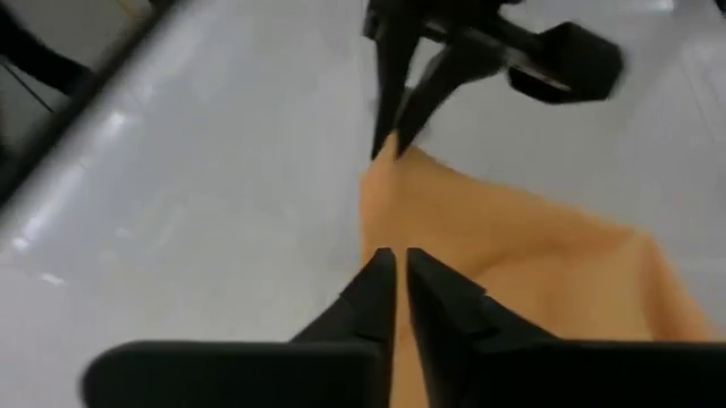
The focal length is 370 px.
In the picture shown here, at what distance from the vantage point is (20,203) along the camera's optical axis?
36.0cm

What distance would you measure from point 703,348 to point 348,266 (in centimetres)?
27.9

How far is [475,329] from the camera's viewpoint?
6.1 cm

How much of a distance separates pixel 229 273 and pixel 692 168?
0.439m

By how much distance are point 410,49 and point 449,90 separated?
0.029 m

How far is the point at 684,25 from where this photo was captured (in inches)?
18.83

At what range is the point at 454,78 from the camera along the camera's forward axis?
188 mm

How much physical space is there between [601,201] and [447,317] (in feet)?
1.085

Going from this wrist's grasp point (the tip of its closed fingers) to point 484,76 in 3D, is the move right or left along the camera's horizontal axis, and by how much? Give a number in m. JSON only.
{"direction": "right", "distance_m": 0.051}

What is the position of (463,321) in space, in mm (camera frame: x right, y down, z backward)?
(17, 20, -64)

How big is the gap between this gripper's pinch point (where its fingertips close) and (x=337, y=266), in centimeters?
20.4

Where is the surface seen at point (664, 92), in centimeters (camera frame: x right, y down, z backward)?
(33.6, -13.1, -40.9)

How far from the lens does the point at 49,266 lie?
31.9cm

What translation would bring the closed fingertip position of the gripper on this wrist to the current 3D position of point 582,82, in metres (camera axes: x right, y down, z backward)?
(0.099, -0.083, -0.074)

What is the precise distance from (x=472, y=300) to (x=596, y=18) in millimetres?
585

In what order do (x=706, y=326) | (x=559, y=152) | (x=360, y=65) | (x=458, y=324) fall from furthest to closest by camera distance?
(x=360, y=65)
(x=559, y=152)
(x=706, y=326)
(x=458, y=324)

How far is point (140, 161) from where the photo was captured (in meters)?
0.385

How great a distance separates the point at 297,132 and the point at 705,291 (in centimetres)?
38.6

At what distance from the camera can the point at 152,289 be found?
0.303 meters

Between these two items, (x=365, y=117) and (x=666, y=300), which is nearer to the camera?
(x=666, y=300)

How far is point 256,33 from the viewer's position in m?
0.512

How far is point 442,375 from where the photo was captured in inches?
2.92

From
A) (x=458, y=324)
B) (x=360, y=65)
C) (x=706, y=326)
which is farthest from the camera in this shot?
(x=360, y=65)

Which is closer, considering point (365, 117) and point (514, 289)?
point (514, 289)

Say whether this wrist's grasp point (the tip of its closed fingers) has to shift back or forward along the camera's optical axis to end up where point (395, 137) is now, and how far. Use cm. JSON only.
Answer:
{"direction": "forward", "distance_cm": 9.4}

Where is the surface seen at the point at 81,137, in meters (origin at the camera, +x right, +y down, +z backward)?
(-0.322, -0.080, -0.410)
